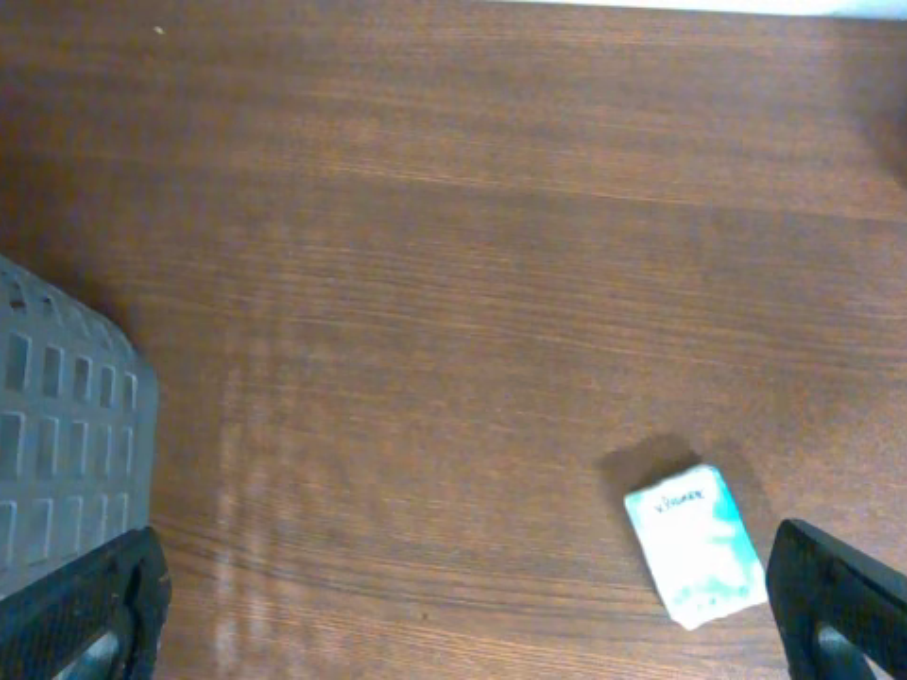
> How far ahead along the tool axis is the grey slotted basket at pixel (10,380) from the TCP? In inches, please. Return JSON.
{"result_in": 6.1}
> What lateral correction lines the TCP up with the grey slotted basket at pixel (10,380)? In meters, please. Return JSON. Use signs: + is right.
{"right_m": -0.197}
